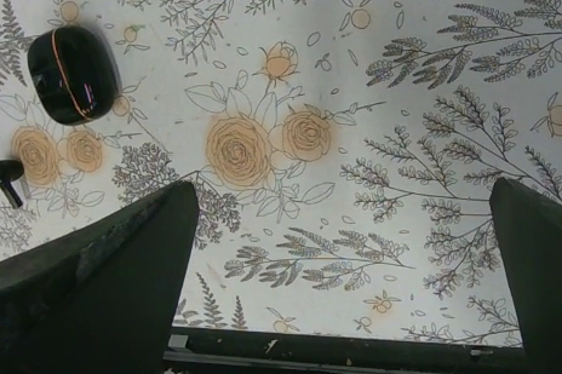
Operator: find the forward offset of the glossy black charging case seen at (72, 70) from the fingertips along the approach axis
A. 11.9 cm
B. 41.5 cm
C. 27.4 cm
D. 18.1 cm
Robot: A
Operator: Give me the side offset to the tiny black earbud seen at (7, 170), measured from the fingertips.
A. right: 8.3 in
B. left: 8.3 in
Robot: B
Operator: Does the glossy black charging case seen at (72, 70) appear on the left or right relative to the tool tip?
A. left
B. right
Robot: A
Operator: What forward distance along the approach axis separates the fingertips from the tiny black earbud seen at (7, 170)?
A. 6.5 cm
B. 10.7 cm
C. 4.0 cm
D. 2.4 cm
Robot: B
